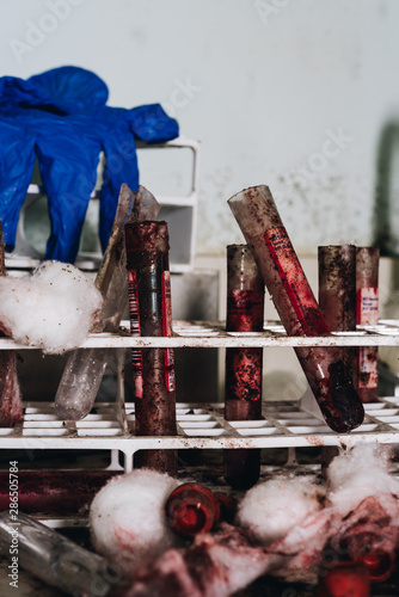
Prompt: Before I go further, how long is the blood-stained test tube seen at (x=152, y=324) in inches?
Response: 3.8

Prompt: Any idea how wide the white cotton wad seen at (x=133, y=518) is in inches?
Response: 1.2

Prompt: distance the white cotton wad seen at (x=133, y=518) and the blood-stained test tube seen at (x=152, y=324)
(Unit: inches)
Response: 3.0

